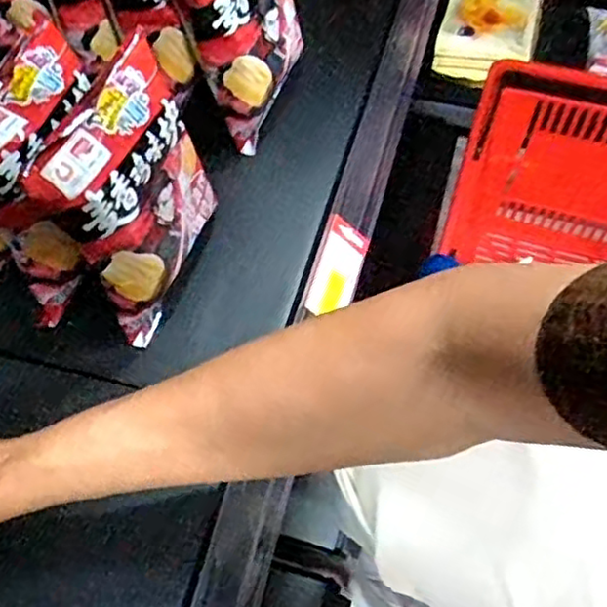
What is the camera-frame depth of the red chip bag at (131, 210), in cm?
46.9
